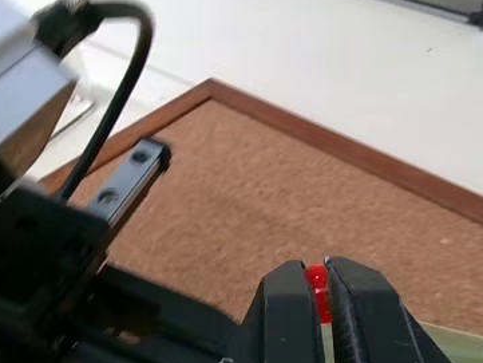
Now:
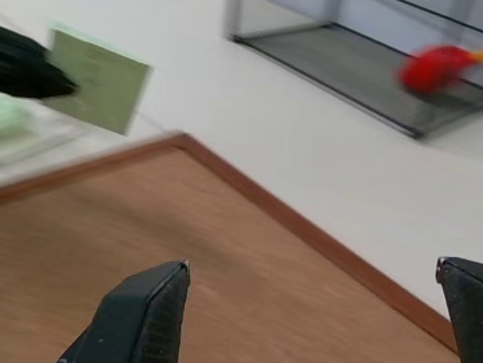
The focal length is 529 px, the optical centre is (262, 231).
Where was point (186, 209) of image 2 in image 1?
[240, 173]
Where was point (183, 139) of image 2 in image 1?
[211, 87]
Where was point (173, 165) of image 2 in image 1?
[208, 121]
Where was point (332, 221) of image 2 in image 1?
[413, 149]
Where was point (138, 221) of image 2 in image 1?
[189, 201]
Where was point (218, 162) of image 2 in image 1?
[262, 107]
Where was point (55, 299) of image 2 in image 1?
hidden
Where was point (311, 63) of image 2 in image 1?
out of view
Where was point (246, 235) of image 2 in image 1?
[320, 190]
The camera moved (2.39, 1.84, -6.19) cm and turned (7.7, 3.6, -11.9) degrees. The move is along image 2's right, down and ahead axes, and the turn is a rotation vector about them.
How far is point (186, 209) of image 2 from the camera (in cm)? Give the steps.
Same point in image 1: (240, 173)
Lens distortion: small
Corrected for the turn = (240, 173) rotated by (-7.7, -3.6, 11.9) degrees = (212, 237)
Disparity in y = 237 − 209 = 28 px
Pixels from centre = 237 − 231 = 6 px
Depth = (focal length × move down − pixels from centre × move ahead) ÷ disparity = (529 × 1.84 − 6 × (-6.19)) ÷ 28 = (973.36 − (-37.14)) ÷ 28 = 1010.5 ÷ 28 = 36.1 cm
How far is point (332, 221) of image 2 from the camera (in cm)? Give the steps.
Same point in image 1: (413, 149)
Lens distortion: small
Corrected for the turn = (413, 149) rotated by (-7.7, -3.6, 11.9) degrees = (383, 250)
Disparity in x = 383 − 332 = 51 px
Pixels from centre = 383 − 262 = 121 px
Depth = (focal length × move right − pixels from centre × move ahead) ÷ disparity = (529 × 2.39 − 121 × (-6.19)) ÷ 51 = (1264.31 − (-748.99)) ÷ 51 = 2013.3 ÷ 51 = 39.5 cm
